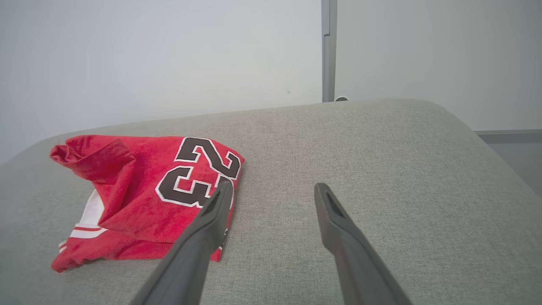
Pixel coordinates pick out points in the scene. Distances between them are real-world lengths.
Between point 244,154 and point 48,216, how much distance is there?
308 millimetres

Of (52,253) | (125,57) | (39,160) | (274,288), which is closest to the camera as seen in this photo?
(274,288)

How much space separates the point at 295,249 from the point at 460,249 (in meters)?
0.152

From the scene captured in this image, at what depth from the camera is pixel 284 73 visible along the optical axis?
62.1cm

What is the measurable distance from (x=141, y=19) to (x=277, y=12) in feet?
1.207

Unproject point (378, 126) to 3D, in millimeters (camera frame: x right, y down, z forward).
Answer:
(183, -44, 348)

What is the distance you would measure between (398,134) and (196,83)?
57.7 cm

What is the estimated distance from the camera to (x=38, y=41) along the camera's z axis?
23.43 inches

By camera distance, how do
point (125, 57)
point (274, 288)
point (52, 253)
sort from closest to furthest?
point (274, 288)
point (52, 253)
point (125, 57)

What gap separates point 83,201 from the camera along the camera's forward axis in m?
0.307

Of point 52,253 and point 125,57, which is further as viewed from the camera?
point 125,57

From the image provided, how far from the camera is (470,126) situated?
0.770m

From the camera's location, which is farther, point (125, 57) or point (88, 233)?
point (125, 57)

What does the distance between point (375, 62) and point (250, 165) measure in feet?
1.923

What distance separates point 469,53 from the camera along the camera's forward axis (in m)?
0.616

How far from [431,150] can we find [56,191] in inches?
23.27

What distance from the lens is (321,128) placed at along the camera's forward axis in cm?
36.1

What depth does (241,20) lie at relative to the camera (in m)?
0.543

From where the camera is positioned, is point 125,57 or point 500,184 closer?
point 500,184

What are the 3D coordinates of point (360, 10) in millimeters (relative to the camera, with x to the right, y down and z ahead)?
(256, -395, 571)

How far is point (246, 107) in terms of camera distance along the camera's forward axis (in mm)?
696

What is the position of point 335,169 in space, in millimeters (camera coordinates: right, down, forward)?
(88, 23, 279)

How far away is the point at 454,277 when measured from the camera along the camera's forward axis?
6.67 inches
